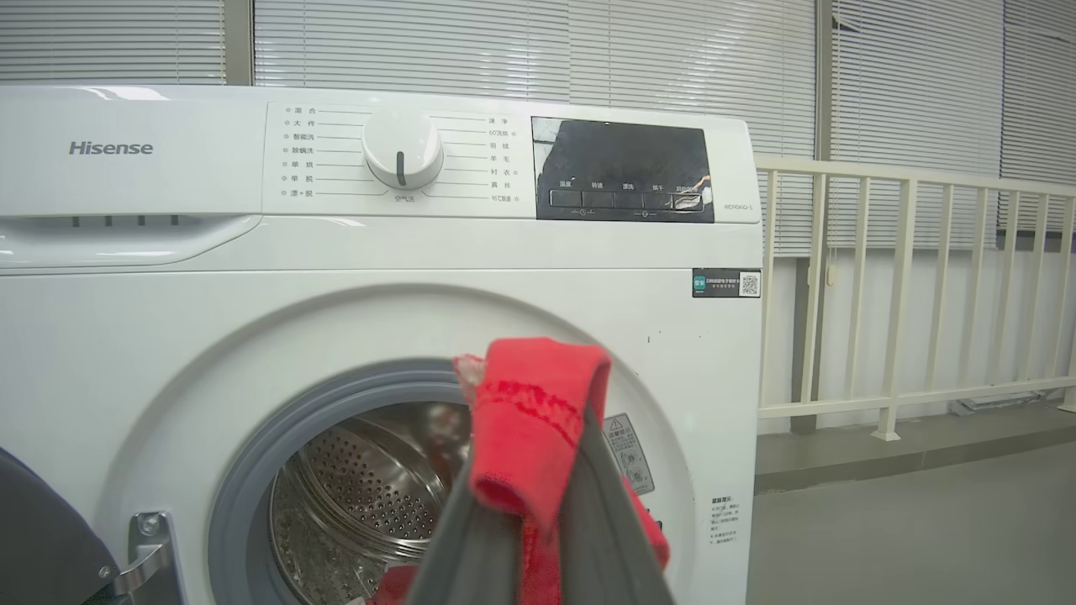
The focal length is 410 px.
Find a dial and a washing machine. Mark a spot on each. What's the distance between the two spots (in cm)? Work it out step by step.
Dial: pixel (401, 137), depth ~ 28.0 cm
Washing machine: pixel (278, 242), depth ~ 28.1 cm
Offset across the image ~ 11.2 cm
Depth offset = 28.1 - 28.0 = 0.1 cm
Total distance = sqrt(offset across the image**2 + depth offset**2) = sqrt(11.2**2 + 0.1**2) = 11.2 cm
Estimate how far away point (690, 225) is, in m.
0.339
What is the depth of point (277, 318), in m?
0.293
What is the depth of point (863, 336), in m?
1.517
